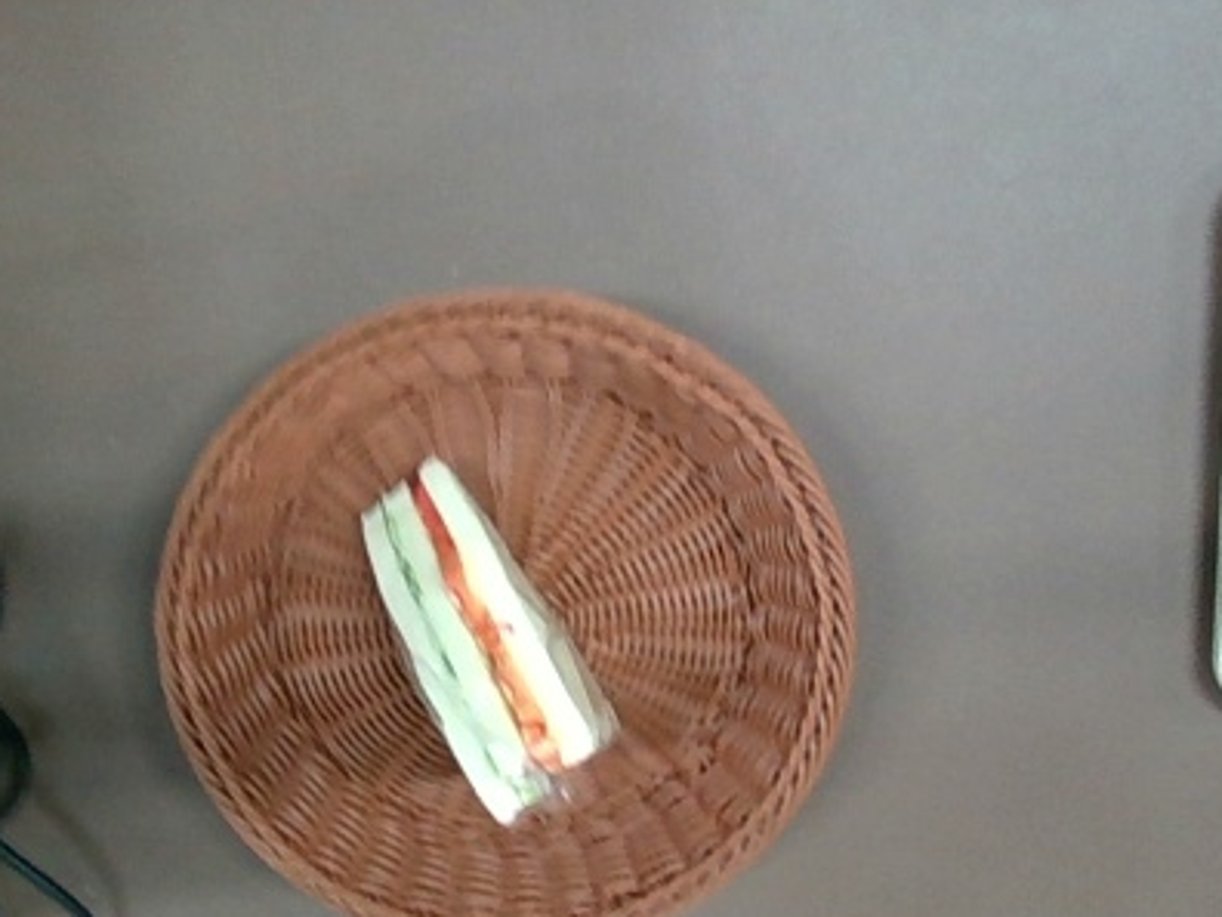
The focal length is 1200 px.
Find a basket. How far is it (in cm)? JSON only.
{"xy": [717, 470], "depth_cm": 51.6}
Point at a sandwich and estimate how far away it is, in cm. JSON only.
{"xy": [482, 634], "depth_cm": 46.7}
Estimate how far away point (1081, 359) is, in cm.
53.0
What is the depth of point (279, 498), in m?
0.519
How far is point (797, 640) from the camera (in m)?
0.519
